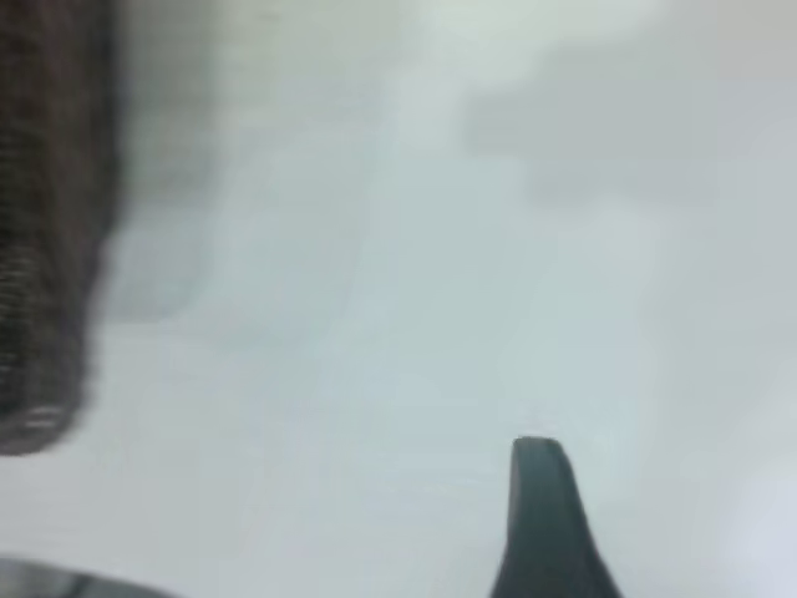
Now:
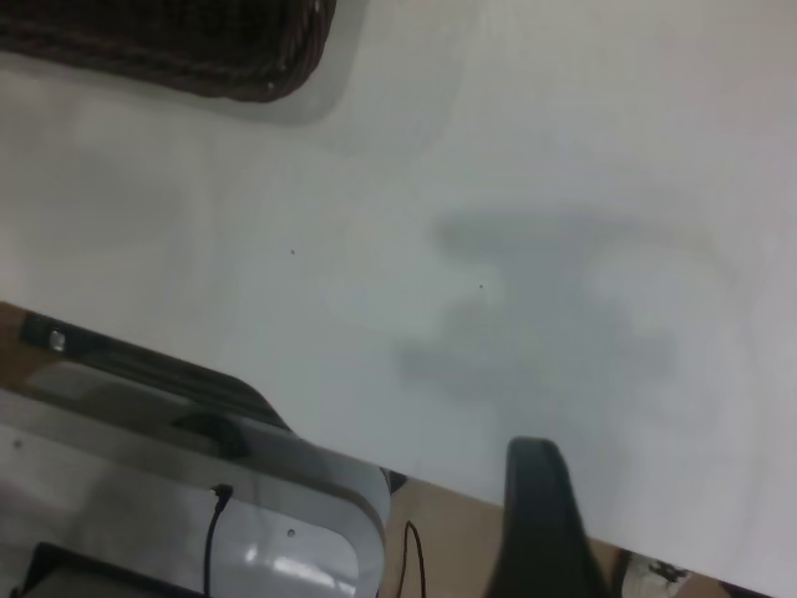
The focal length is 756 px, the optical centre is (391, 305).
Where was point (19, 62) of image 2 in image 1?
out of view
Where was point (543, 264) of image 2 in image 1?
[507, 450]
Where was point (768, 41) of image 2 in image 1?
out of view
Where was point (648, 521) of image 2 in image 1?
out of view
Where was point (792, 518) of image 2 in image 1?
out of view
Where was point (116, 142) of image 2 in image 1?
out of view
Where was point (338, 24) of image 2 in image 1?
[165, 177]
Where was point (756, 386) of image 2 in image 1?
out of view
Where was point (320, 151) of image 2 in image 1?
[187, 341]
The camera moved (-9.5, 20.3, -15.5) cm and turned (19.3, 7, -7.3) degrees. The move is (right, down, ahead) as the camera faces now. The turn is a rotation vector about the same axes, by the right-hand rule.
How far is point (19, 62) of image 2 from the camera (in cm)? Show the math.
Match in image 1: out of view, so can't triangulate
Depth ≈ 45.6 cm
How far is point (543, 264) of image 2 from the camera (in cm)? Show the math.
Match in image 1: (507, 450)
Lens distortion: small
Without the rotation = (507, 450) rotated by (-19.3, -7, 7.3) degrees = (383, 751)
Disparity in y = 751 - 264 = 487 px
Pixels from centre = 751 - 305 = 446 px
Depth = (focal length * move down - pixels from centre * move ahead) / disparity = (756 * 20.3 - 446 * (-15.5)) / 487 = (15346.8 - (-6913)) / 487 = 22259.8 / 487 = 45.7 cm
